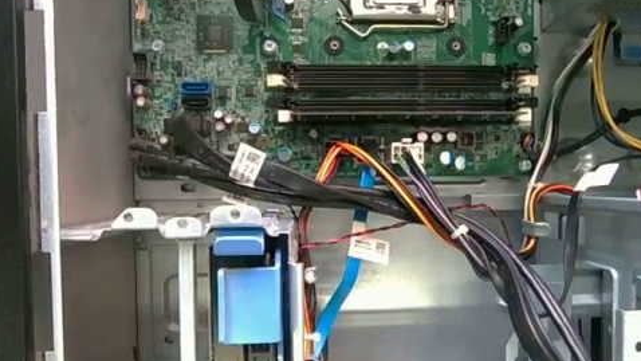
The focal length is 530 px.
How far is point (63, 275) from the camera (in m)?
0.226
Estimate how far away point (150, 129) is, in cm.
31.4
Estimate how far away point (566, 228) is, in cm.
27.0
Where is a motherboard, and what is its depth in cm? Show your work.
Position in the image: (314, 11)
Edges: (133, 26), (533, 26)
Apparent size = 533 - 133 = 400 px
Actual size: about 24.3 cm
Distance from the camera = focal length * actual size / apparent size = 530 * 24.3 / 400 = 32.2 cm
